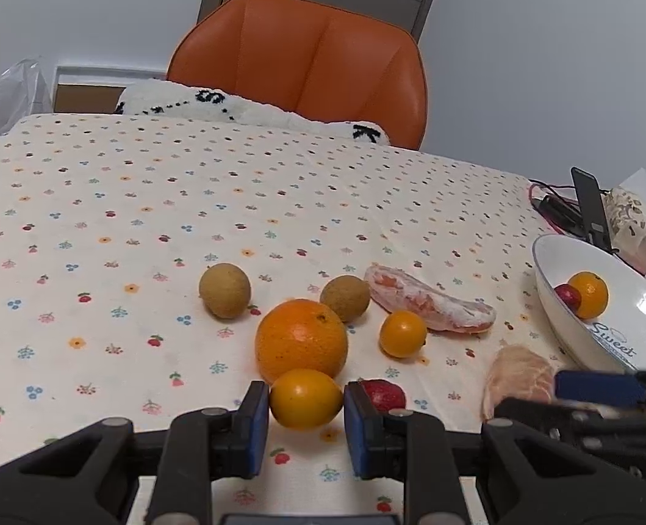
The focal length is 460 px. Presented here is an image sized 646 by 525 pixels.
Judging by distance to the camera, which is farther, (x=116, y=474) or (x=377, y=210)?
(x=377, y=210)

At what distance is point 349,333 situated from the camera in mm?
247

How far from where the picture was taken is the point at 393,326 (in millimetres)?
234

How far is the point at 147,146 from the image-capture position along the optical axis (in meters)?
0.385

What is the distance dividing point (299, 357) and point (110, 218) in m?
0.173

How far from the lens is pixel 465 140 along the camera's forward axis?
1.522 m

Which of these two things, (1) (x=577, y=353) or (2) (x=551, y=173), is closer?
(1) (x=577, y=353)

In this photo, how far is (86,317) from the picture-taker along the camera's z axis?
199 millimetres

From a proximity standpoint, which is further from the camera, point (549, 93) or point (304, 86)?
point (549, 93)

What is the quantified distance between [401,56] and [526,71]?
2.365ft

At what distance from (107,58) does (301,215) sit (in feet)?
4.872

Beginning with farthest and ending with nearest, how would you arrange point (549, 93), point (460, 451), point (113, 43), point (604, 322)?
point (113, 43), point (549, 93), point (604, 322), point (460, 451)

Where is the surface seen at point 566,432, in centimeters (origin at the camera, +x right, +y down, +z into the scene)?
(10.1, 6.9, 15.9)

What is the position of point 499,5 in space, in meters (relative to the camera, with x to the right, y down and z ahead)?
(0.620, -0.904, 1.319)

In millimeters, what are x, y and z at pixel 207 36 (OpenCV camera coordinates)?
(-210, -421, 752)

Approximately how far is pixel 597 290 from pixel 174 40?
1611 millimetres

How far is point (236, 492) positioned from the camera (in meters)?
0.151

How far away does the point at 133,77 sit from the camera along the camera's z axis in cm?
147.0

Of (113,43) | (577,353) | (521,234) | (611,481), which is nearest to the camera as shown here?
(611,481)

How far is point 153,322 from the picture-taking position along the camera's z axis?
0.691ft

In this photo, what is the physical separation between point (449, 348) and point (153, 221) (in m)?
0.204

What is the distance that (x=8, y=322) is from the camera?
17.8 centimetres

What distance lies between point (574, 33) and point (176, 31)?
52.32 inches
